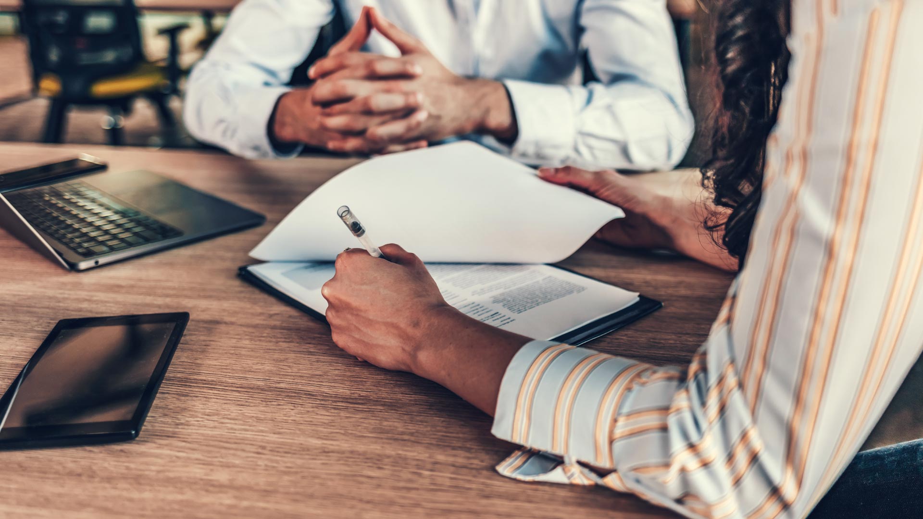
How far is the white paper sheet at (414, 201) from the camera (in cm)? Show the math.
Opposite edges: (284, 217), (623, 215)
True span ≈ 35.9 cm
Span in the image = sqrt((623 - 284)^2 + (217 - 215)^2) = 339 px
Focal length ≈ 640 px
Depth = focal length * true span / span in the image = 640 * 35.9 / 339 = 67.8 cm
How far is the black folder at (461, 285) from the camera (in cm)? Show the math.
Opposite edges: (239, 269), (657, 309)
True span ≈ 37.9 cm
Span in the image = sqrt((657 - 239)^2 + (309 - 269)^2) = 420 px
Depth = focal length * true span / span in the image = 640 * 37.9 / 420 = 57.8 cm
